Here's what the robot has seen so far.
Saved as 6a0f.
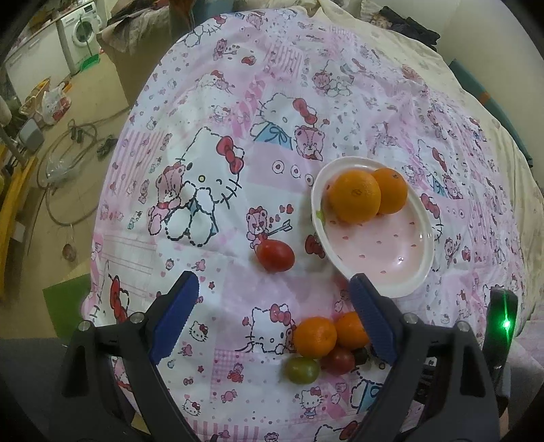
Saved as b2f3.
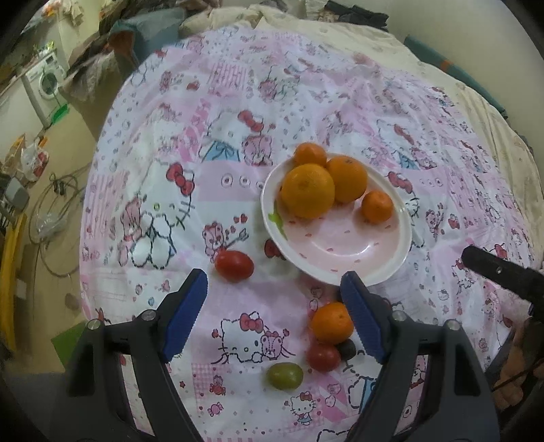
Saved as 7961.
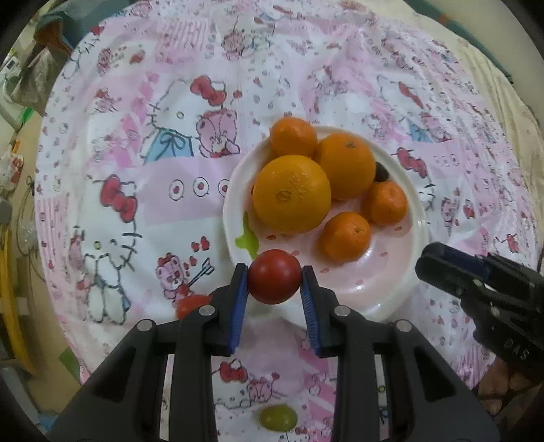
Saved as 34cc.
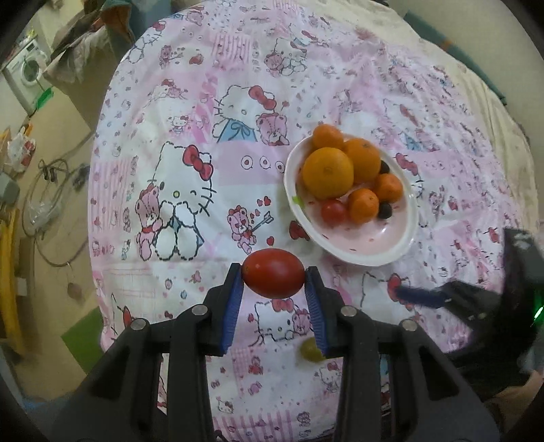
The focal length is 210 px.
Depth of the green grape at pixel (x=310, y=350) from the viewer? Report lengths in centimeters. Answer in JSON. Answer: {"value_cm": 17.7}
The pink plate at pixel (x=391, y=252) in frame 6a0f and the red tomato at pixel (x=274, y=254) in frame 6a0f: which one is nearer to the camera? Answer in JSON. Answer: {"value": "red tomato"}
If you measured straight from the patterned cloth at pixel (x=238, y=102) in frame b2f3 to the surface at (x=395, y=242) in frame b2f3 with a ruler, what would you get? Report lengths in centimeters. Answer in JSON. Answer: {"value_cm": 35.4}
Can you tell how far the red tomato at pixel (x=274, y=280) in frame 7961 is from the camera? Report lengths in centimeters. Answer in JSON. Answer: {"value_cm": 10.7}
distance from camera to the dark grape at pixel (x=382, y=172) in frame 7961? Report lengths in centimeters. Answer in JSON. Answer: {"value_cm": 18.8}
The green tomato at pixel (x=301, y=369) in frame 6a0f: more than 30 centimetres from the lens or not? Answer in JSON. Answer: {"value": false}
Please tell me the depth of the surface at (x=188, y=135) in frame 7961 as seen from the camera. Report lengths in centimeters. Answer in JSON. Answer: {"value_cm": 18.5}
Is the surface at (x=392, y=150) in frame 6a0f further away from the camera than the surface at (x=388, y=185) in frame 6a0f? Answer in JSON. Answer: {"value": true}
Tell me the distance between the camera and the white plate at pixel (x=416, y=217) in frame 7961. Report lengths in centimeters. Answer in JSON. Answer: {"value_cm": 18.3}
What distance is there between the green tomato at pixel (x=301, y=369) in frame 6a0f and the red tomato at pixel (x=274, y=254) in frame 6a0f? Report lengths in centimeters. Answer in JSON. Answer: {"value_cm": 11.5}
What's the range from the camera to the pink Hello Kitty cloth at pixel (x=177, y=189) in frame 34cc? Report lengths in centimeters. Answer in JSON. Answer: {"value_cm": 20.6}
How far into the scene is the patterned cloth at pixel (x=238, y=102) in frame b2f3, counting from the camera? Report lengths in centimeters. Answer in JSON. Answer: {"value_cm": 34.9}
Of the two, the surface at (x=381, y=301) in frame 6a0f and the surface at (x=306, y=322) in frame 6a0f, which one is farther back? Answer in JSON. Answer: {"value": "surface at (x=306, y=322) in frame 6a0f"}
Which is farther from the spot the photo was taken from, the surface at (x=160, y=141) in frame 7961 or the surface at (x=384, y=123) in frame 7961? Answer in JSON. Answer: {"value": "surface at (x=384, y=123) in frame 7961"}
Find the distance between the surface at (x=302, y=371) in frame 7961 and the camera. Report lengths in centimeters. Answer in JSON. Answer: {"value_cm": 14.9}
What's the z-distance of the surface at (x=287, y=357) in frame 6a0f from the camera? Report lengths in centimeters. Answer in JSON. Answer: {"value_cm": 17.4}
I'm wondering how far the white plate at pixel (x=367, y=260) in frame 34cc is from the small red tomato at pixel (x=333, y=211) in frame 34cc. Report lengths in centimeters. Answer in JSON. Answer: {"value_cm": 6.9}
